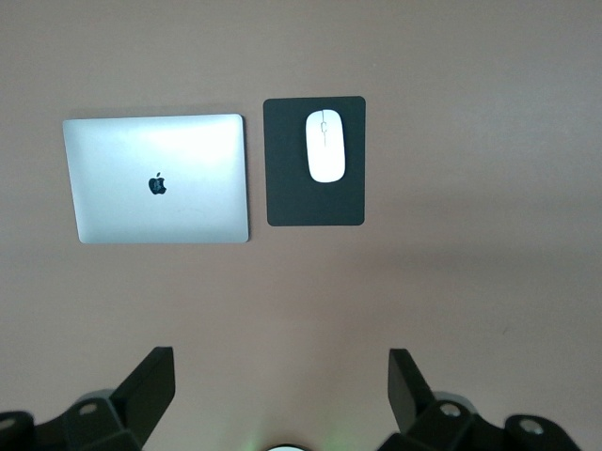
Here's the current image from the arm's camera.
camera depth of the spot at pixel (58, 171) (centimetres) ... 63
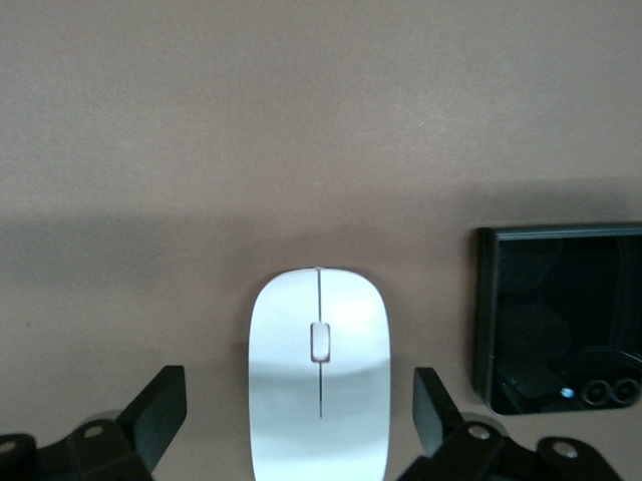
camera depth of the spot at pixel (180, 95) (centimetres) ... 15
